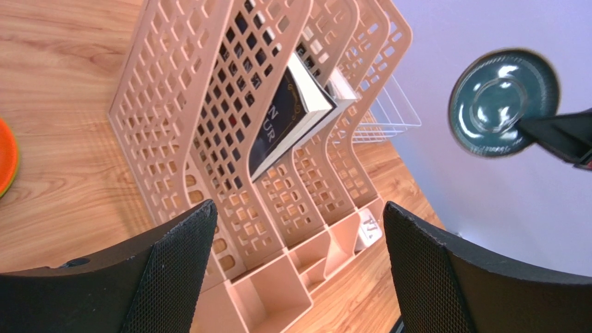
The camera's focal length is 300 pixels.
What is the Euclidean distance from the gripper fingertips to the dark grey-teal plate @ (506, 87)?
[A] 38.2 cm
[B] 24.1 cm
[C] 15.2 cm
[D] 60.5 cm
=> A
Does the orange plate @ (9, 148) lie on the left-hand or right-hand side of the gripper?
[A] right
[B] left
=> B
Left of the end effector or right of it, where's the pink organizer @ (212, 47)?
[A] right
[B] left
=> B
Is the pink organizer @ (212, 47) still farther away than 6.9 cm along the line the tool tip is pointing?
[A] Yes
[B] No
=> A
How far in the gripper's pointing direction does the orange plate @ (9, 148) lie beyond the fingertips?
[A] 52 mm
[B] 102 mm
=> B
